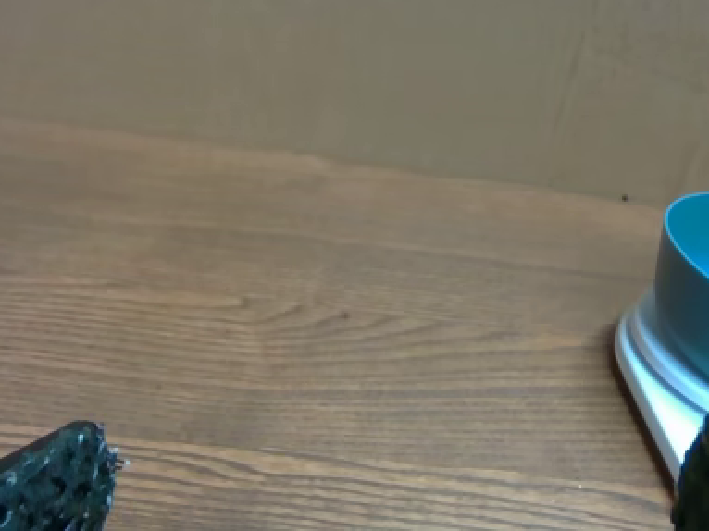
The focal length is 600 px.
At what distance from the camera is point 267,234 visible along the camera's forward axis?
47.5 centimetres

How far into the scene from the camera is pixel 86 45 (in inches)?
22.69

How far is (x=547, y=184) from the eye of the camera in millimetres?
611

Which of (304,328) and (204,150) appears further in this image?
(204,150)

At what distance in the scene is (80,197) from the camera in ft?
1.629

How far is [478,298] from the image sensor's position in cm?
42.8

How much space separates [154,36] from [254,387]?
0.384 metres

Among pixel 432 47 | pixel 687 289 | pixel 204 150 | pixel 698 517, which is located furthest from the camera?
pixel 204 150

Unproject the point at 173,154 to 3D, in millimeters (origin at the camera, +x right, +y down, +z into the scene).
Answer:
(-170, -105, 580)

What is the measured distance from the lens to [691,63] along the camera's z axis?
1.744 feet

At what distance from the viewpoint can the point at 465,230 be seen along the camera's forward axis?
1.684 ft

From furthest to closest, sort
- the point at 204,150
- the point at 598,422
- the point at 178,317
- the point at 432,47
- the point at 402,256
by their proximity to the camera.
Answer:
the point at 204,150 > the point at 432,47 > the point at 402,256 > the point at 178,317 > the point at 598,422

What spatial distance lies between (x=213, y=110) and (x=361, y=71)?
0.152 meters

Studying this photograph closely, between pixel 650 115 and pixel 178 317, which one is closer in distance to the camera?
pixel 178 317

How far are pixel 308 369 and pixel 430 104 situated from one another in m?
0.328

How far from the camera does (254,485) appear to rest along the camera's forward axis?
28.5 centimetres

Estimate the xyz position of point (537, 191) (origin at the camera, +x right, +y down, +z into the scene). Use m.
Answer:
(0.187, -0.076, 0.599)

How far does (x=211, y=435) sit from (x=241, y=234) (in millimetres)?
197

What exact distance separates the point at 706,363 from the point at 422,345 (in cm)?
16.1

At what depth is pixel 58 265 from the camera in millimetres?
414

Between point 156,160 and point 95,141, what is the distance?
0.232 feet

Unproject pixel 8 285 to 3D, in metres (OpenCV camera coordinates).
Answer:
(-0.215, 0.012, 0.393)

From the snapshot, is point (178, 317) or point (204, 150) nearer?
point (178, 317)
